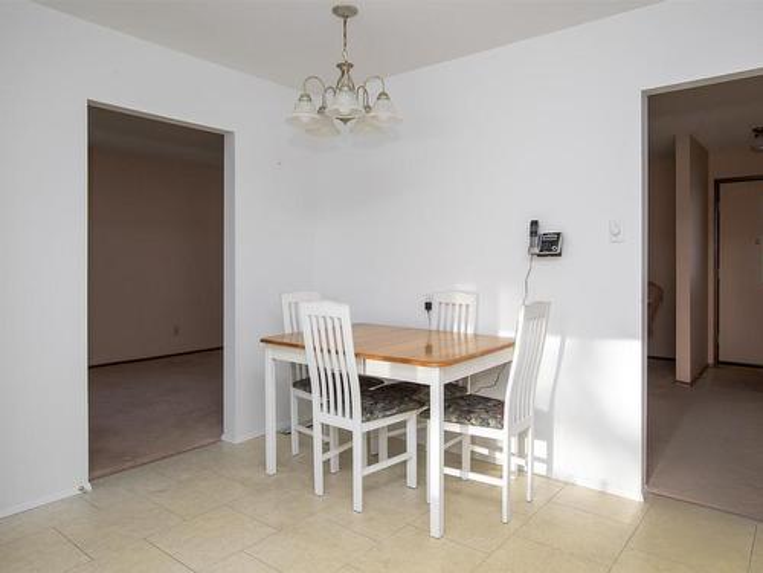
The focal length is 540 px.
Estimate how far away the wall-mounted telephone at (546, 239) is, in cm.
293.9
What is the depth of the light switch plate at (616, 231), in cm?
274.2
